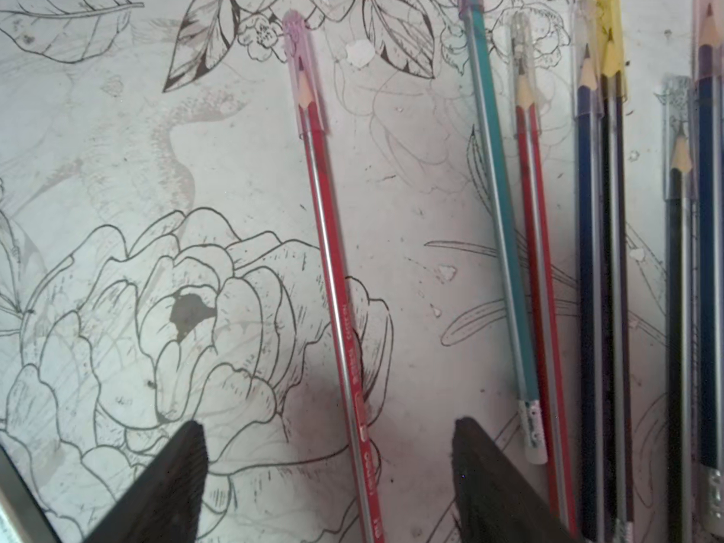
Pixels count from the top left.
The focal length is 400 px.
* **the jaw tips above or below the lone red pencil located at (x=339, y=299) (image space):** below
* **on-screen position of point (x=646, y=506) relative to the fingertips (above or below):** below
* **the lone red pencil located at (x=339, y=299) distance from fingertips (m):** 0.055
